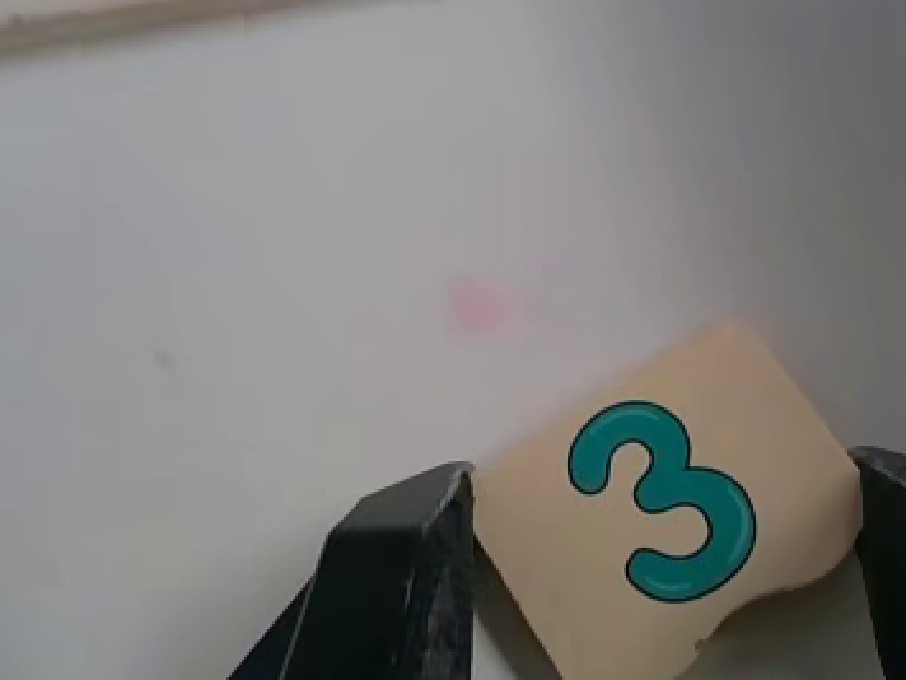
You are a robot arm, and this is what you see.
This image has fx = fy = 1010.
Can you tell me if the tile is too wide for a gripper that opens to 0.06 m? Answer in JSON. Answer: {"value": false}
Left or right: in which direction does the tile need to move to be horizontally centred, with the camera kept still? Answer in JSON. Answer: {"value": "left"}
